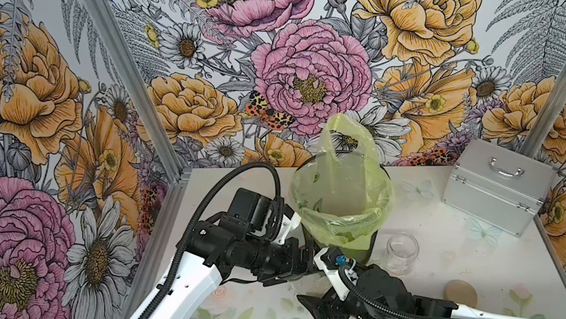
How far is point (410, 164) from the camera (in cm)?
128.0
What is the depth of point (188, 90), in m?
1.042
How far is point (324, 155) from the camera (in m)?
0.894
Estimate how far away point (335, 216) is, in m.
0.768
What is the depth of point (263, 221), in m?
0.614
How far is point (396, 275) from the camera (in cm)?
97.8
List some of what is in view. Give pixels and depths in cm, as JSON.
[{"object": "yellow-green plastic bin bag", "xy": [343, 193], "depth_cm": 98.7}]
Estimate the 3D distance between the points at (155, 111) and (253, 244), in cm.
71.8
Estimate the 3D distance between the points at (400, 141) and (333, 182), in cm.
35.6
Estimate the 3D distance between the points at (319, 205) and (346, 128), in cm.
24.4
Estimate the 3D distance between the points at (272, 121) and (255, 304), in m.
0.553
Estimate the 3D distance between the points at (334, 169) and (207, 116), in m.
0.470
